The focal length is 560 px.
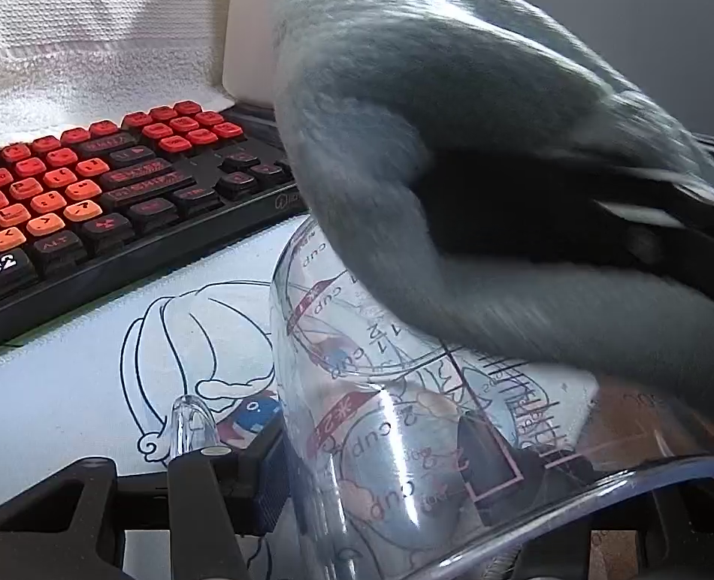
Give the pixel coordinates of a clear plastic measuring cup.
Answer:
(355, 346)

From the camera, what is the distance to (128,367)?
18.3cm

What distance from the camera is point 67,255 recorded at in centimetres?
20.1

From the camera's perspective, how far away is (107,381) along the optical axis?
0.178 m

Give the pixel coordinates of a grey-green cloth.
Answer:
(460,136)

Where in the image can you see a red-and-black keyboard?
[9,226]

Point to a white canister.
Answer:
(252,25)

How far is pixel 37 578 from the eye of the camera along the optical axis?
5.8 cm
